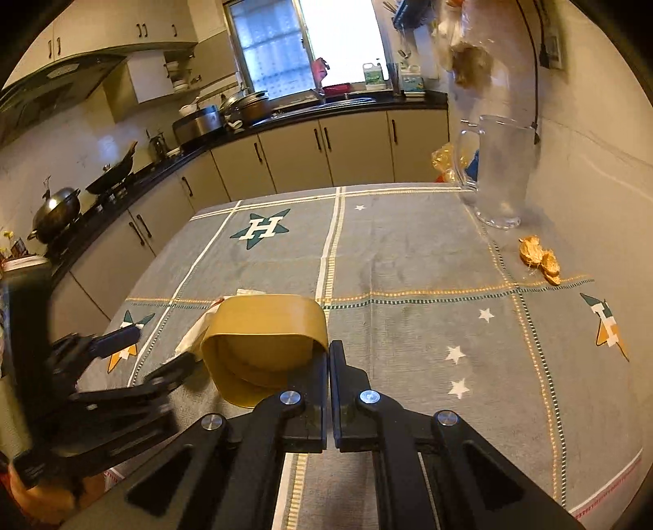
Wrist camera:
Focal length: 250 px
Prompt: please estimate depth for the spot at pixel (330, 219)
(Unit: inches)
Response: 14.4

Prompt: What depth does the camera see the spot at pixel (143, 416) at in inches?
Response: 3.9

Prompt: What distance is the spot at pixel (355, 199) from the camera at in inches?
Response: 15.7

